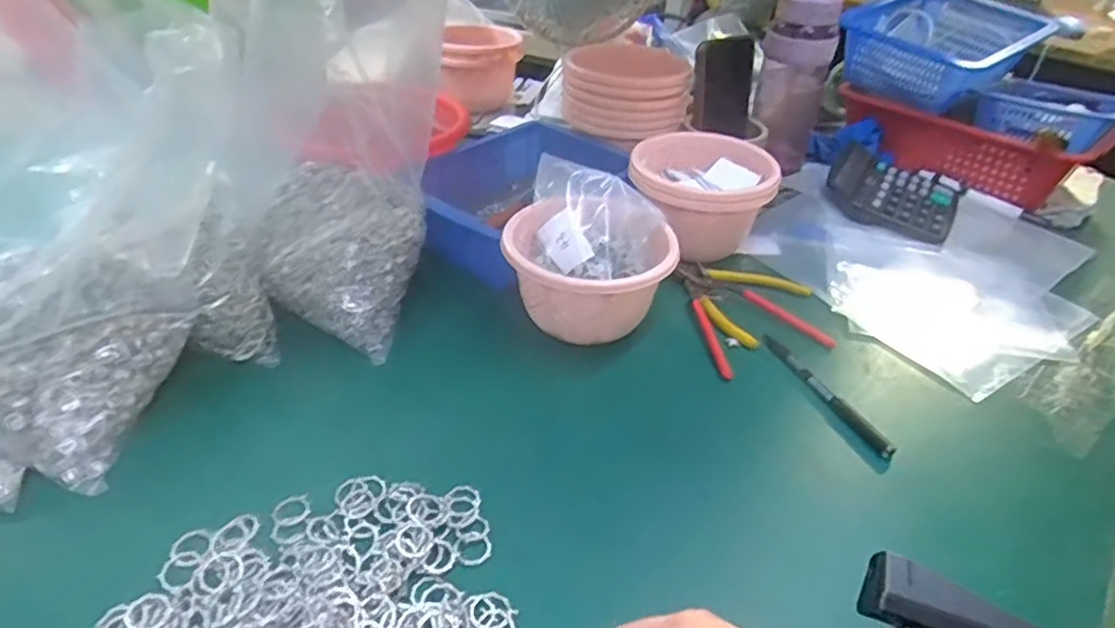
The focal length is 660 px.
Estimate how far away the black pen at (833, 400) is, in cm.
54.5
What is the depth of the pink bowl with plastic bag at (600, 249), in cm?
58.4
